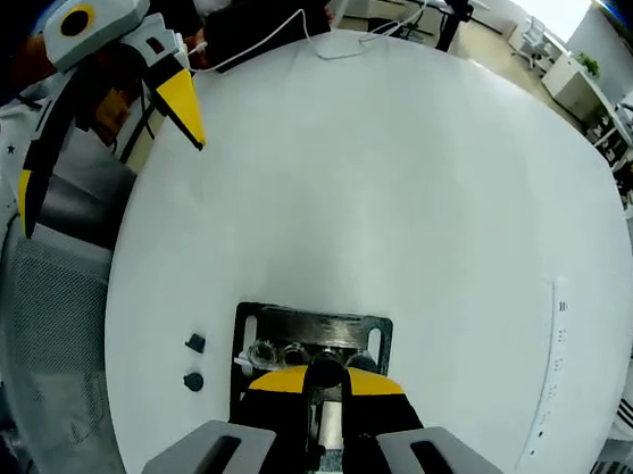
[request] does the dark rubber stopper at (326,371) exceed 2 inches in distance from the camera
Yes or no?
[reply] Yes.
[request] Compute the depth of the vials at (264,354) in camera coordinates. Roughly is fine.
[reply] 6 inches.
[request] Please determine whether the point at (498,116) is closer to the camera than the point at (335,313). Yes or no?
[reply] No.
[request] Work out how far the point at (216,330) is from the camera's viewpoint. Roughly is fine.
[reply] 8 inches.
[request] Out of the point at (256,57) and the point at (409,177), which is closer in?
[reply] The point at (409,177).
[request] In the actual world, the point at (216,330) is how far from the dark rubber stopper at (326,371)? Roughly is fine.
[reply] 5 inches.
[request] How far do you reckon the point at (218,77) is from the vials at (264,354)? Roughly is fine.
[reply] 15 inches.
